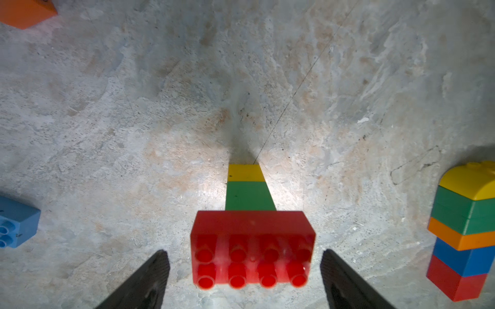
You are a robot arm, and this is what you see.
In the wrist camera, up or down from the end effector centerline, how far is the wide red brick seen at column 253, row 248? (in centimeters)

1.0 centimetres up

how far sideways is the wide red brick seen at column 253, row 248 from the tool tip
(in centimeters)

0.4 centimetres right

